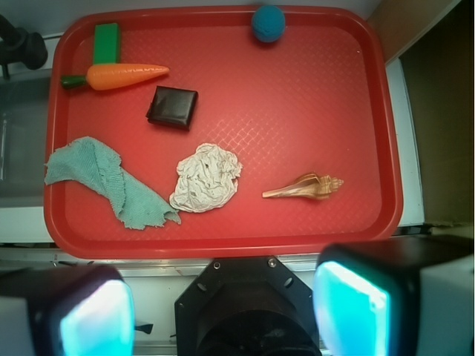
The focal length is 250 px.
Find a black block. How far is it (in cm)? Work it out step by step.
Pixel: (173, 108)
Edges: (151, 102), (193, 111)
Span in pixels = √((193 − 151)² + (111 − 102)²) = 43 px
Real span ≈ 4.9 cm
Depth = focal length × real span ÷ span in pixels = 250 × 4.9 ÷ 43 = 28.5 cm
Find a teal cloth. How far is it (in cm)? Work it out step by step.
Pixel: (103, 181)
Edges: (53, 152), (180, 221)
Span in pixels = √((180 − 53)² + (221 − 152)²) = 145 px
Real span ≈ 17.2 cm
Depth = focal length × real span ÷ span in pixels = 250 × 17.2 ÷ 145 = 29.7 cm
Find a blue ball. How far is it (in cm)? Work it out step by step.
Pixel: (268, 22)
Edges: (251, 24), (285, 24)
Span in pixels = 285 − 251 = 34 px
Real span ≈ 4.0 cm
Depth = focal length × real span ÷ span in pixels = 250 × 4.0 ÷ 34 = 29.4 cm
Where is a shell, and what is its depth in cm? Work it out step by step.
Pixel: (307, 187)
Edges: (302, 197), (303, 176)
Span in pixels = √((303 − 302)² + (197 − 176)²) = 21 px
Real span ≈ 2.3 cm
Depth = focal length × real span ÷ span in pixels = 250 × 2.3 ÷ 21 = 27.4 cm
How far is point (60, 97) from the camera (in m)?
0.288
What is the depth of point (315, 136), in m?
0.295
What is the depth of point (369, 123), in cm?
29.7
